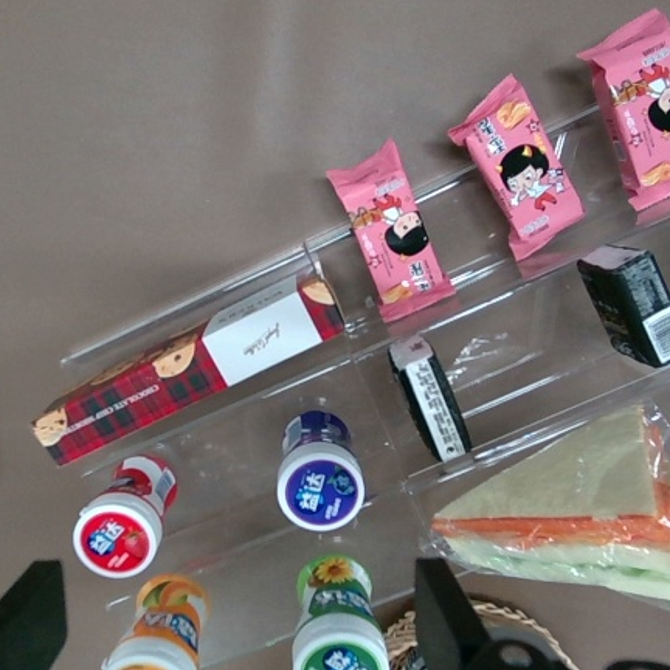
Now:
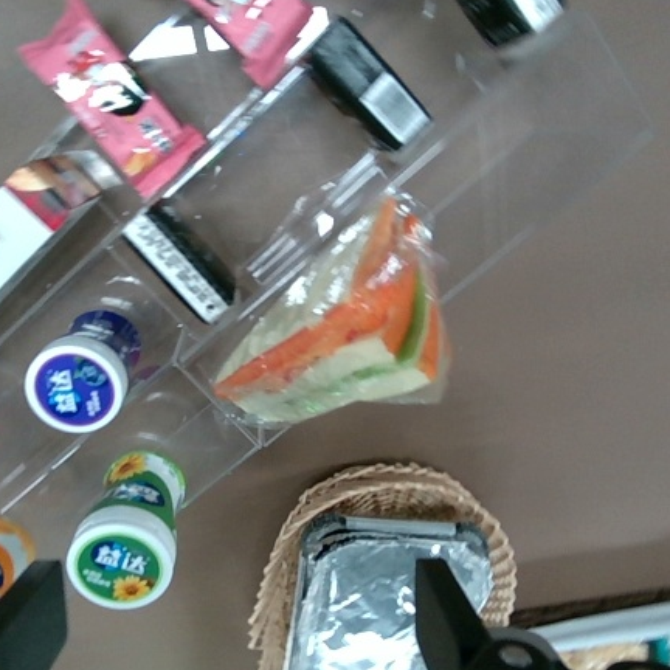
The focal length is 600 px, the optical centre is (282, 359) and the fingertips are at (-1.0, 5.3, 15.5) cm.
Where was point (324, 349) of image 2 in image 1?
[598, 539]
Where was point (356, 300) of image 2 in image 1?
[660, 516]
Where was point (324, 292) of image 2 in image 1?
[608, 489]
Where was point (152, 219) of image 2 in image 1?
[432, 364]
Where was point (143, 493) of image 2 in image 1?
[361, 604]
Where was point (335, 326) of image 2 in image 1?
[625, 527]
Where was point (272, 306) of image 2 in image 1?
[513, 466]
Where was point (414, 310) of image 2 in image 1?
out of view
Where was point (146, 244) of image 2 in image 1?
[419, 383]
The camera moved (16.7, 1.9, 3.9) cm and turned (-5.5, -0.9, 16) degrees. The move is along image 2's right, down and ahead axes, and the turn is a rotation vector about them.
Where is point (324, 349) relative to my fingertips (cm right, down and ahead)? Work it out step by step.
In image 1: (598, 539)
Lens distortion: small
With the camera's turn undone = (598, 539) rotated by (5.5, 0.9, -16) degrees = (634, 386)
Shift in x = 634 - 324 = 310 px
Pixels from centre = 634 - 282 = 352 px
Depth = (focal length * move right - pixels from centre * move ahead) / shift = (600 * 16.7 - 352 * 3.9) / 310 = (10020 - 1372.8) / 310 = 8647.2 / 310 = 27.9 cm
Right of the camera = (x - centre x) * depth / focal length = (324 - 282) * 27.9 / 600 = 2.0 cm
Down from the camera = (y - centre y) * depth / focal length = (349 - 359) * 27.9 / 600 = -0.5 cm
Offset = (right, down, depth) - fingertips = (2.0, -0.5, 27.9) - (-1.0, 5.3, 15.5) = (3.0, -5.8, 12.4) cm
Between the fingers? no
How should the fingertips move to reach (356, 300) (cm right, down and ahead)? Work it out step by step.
In image 1: (660, 516)
Lens distortion: small
With the camera's turn undone = (660, 516) rotated by (5.5, 0.9, -16) degrees = (689, 347)
Shift in x = 689 - 356 = 333 px
Pixels from centre = 689 - 282 = 407 px
Depth = (focal length * move right - pixels from centre * move ahead) / shift = (600 * 16.7 - 407 * 3.9) / 333 = (10020 - 1587.3) / 333 = 8432.7 / 333 = 25.3 cm
Right of the camera = (x - centre x) * depth / focal length = (356 - 282) * 25.3 / 600 = 3.1 cm
Down from the camera = (y - centre y) * depth / focal length = (300 - 359) * 25.3 / 600 = -2.5 cm
Offset = (right, down, depth) - fingertips = (3.1, -2.5, 25.3) - (-1.0, 5.3, 15.5) = (4.1, -7.8, 9.8) cm
Between the fingers? no
